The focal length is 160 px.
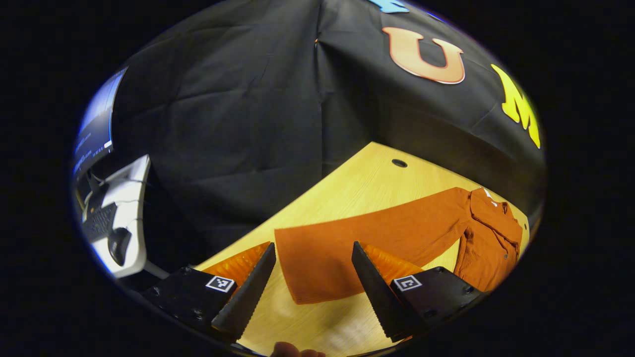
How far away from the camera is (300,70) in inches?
17.51

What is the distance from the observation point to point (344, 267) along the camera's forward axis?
6.70 inches

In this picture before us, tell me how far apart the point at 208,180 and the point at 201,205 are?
0.149 meters

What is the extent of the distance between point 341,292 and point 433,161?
1.901 feet

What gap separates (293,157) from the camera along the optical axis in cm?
61.2

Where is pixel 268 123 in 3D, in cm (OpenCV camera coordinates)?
(-17.2, -23.9, 51.4)

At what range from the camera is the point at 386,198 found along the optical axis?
0.937 feet

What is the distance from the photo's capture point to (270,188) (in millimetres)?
644

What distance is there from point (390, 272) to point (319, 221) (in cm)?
15.8

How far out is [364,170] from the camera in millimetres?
381

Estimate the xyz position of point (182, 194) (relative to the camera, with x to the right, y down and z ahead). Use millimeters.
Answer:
(-580, 59, 504)

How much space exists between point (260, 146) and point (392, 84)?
53.5 cm

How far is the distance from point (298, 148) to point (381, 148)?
1.039ft

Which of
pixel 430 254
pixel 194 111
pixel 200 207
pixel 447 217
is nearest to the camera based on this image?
pixel 430 254

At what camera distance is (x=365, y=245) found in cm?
13.8

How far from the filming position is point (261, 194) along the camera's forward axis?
644 mm

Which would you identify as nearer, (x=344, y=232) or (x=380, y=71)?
(x=344, y=232)

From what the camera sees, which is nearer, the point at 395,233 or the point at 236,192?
the point at 395,233

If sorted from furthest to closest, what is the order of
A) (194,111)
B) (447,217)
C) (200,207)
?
(200,207) > (194,111) > (447,217)

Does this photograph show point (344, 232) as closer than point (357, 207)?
Yes

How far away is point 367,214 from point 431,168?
364 millimetres

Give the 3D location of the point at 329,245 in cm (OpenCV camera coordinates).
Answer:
(1.8, 9.7, 20.0)

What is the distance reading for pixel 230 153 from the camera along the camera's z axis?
20.31 inches
